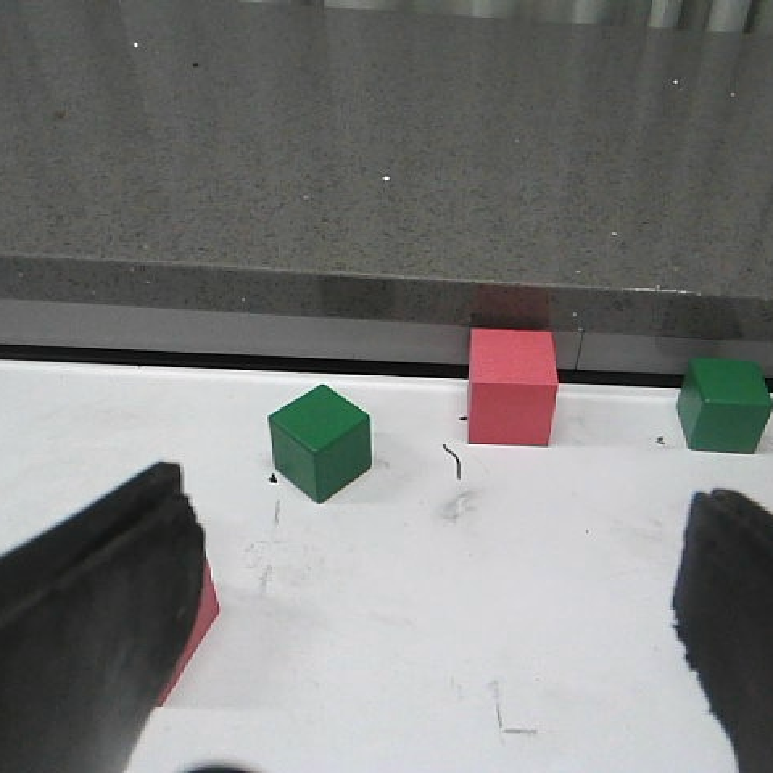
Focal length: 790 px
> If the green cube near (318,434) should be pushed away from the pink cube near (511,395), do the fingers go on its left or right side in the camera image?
right
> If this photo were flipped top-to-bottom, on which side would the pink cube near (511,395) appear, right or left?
right
